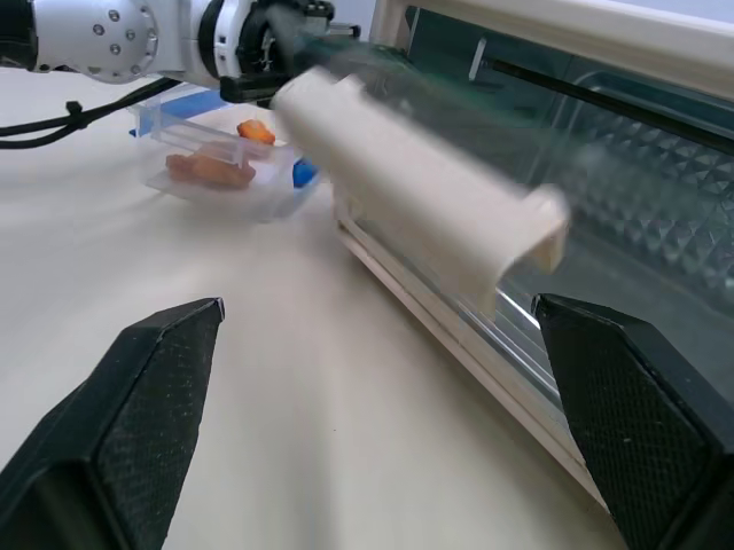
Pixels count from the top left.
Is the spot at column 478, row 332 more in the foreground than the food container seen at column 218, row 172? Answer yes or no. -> Yes
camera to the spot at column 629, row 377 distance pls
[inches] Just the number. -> 2.7
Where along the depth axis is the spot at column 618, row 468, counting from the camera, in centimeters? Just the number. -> 7.0
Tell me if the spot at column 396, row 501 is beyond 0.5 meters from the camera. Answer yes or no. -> No
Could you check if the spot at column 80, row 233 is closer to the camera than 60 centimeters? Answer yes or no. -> Yes
